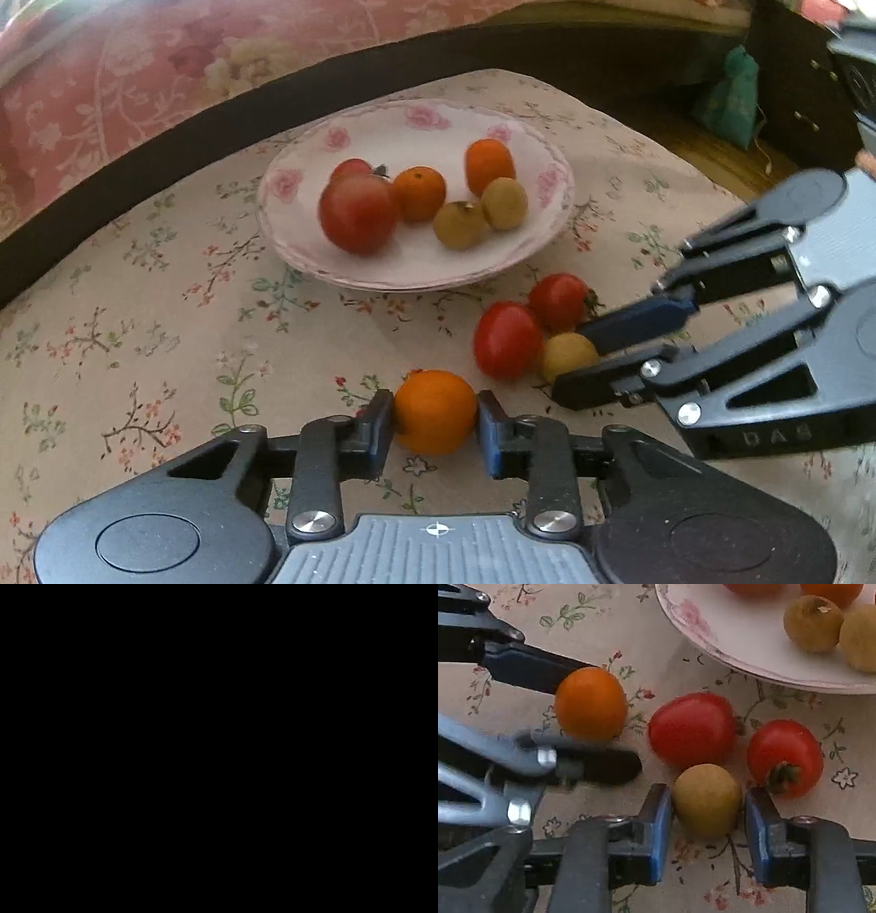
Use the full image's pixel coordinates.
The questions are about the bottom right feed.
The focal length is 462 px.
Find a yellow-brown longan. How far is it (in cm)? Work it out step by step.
Location: (706, 801)
Opposite edges: (683, 826), (732, 776)
Apparent size = sqrt((732 - 683)^2 + (826 - 776)^2) = 70 px
Real size ≈ 2.4 cm
Depth = focal length * real size / apparent size = 462 * 2.4 / 70 = 15.8 cm
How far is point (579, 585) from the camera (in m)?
0.273
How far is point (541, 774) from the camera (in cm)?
13.6
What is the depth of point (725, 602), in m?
0.232
